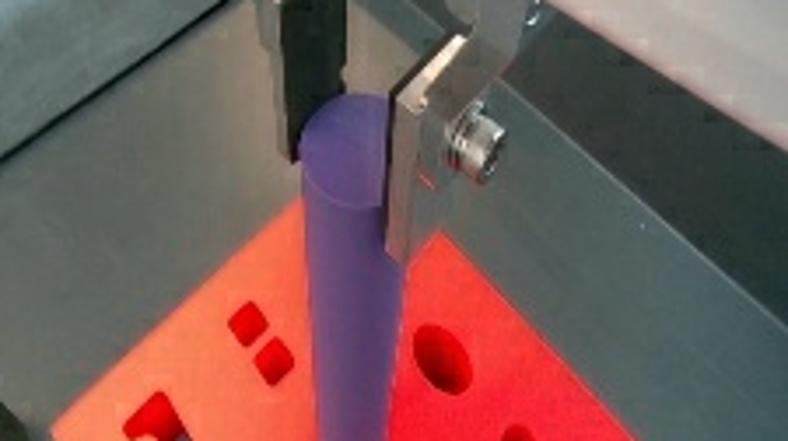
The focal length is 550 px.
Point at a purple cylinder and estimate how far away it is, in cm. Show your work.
Position in the image: (355, 281)
Edges: (309, 294), (399, 289)
Apparent size = √((399 − 309)² + (294 − 289)²) = 90 px
True size ≈ 2.8 cm
Depth = focal length × true size ÷ apparent size = 550 × 2.8 ÷ 90 = 17.1 cm
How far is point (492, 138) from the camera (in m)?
0.113
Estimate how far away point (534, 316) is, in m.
0.370
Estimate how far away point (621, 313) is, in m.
0.370
